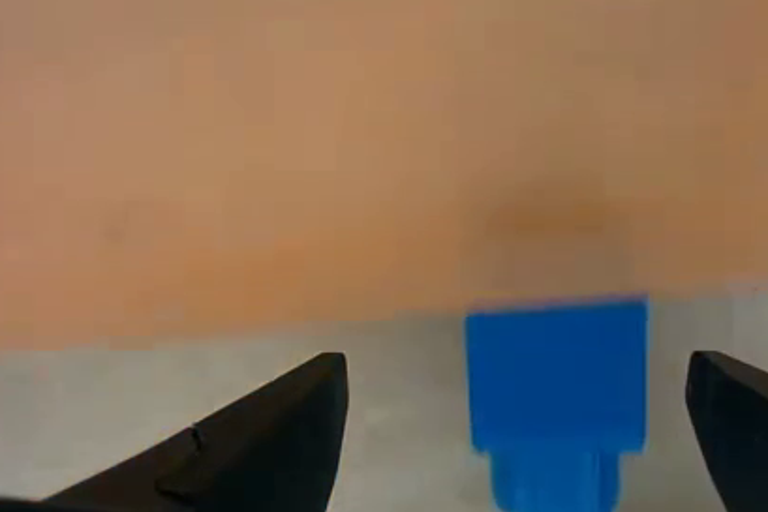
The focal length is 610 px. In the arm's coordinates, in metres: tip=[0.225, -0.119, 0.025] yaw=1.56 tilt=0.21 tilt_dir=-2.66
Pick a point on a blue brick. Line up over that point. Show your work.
Blue brick: pixel (558, 406)
Where the gripper would land: (516, 366)
Error right in the image ~ 0.008 m
Error up in the image ~ -0.008 m
Image right, in the arm's axes = (cos(yaw), sin(yaw)) = (cos(1.56), sin(1.56)) = (0.011, 1.000)
Image up, in the arm's axes = (-sin(yaw), cos(yaw)) = (-1.000, 0.011)
Move = error right * image right + error up * image up = 0.008 * (0.011, 1.000) + (-0.008) * (-1.000, 0.011) = (0.008, 0.008) m
Goal = tip + move = (0.225, -0.119) + (0.008, 0.008) = (0.233, -0.111) m
Length of the move = sqrt(0.008**2 + 0.008**2) = 0.011 m
Lined up to begin with (within 0.02 m)? 0.011 < 0.02, so yes
